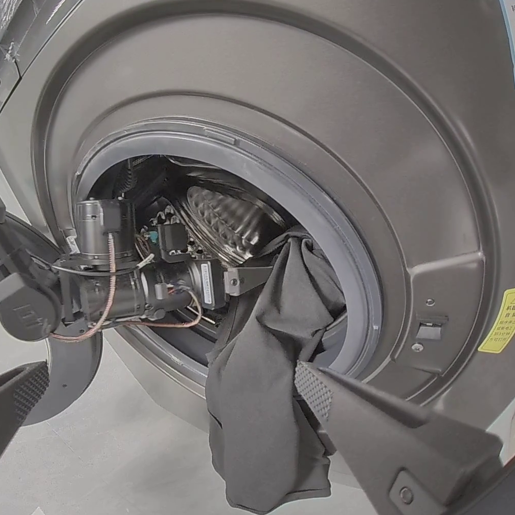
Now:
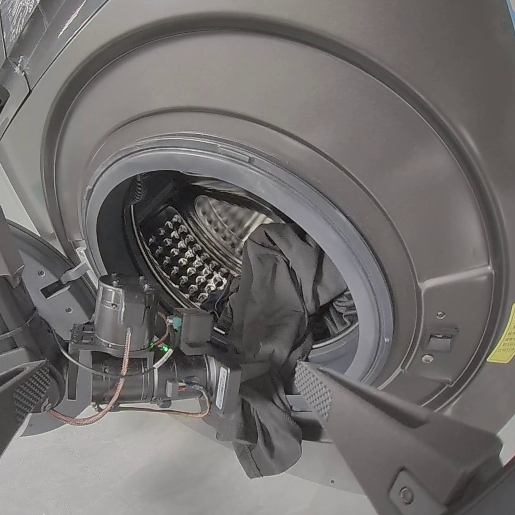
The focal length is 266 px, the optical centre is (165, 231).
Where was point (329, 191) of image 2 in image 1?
[316, 174]
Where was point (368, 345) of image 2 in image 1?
[357, 333]
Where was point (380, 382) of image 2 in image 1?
[370, 372]
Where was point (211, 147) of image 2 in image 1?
[198, 129]
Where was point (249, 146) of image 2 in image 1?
[236, 129]
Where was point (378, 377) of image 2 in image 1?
[367, 365]
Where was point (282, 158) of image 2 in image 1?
[269, 141]
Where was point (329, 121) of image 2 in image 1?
[315, 102]
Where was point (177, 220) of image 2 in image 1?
[169, 210]
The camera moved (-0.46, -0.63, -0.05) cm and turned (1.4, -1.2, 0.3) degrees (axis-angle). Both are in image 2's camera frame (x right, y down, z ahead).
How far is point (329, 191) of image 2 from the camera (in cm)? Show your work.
Same point in image 1: (316, 174)
Lens distortion: too large to triangulate
Estimated depth: about 12.5 cm
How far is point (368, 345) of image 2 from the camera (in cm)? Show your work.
Same point in image 1: (357, 333)
Lens distortion: too large to triangulate
Estimated depth: about 15.1 cm
